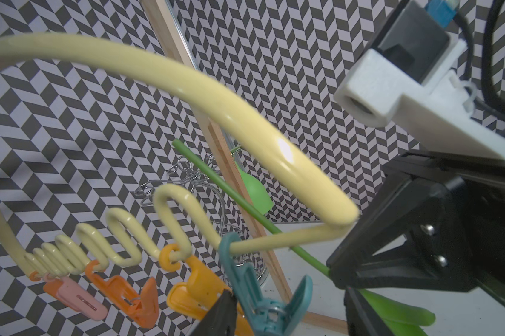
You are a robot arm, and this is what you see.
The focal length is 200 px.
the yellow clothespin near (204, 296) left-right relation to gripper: Left.
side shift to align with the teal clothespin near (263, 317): 7mm left.
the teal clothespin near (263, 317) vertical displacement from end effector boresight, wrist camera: 5mm down.
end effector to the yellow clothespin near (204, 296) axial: 7mm.
